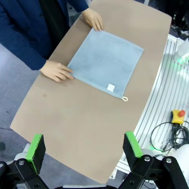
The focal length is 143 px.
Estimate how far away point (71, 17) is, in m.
1.48
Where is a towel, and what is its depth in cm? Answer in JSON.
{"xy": [106, 63], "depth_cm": 76.0}
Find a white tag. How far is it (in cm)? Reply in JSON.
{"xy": [111, 87], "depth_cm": 72.5}
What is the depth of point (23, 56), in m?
0.63
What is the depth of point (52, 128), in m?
0.70
